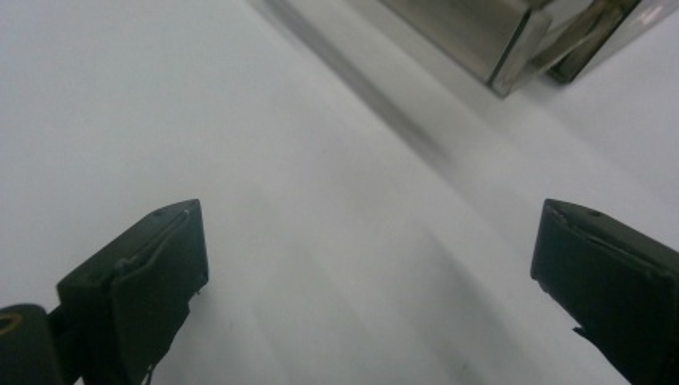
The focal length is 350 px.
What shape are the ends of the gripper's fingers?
Blocky, with angled edges
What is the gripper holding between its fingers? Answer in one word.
Nothing
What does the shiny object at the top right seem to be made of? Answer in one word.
Metal
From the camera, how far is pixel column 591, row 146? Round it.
0.16 meters
